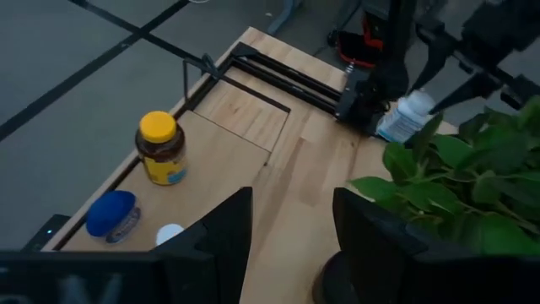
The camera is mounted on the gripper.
Does the plant miss out on being the less distant of it and the blue cap at (111, 207) from the lens?
no
If the plant and the blue cap at (111, 207) were swept rightward together in the camera's view, which of the blue cap at (111, 207) or the plant would be at the back, liable to be bumped from behind?
the blue cap
At a constant speed, which of the plant or the white bottle at (403, 121) would the camera reach sooner if heading straight for it?
the plant
If the photo were read like a map with north at the top, which of the plant or the white bottle at (403, 121) would be further south?
the plant
Working left-to-right across the frame, which of the blue cap at (111, 207) and the plant gets handled last, the blue cap at (111, 207) or the plant?
the plant
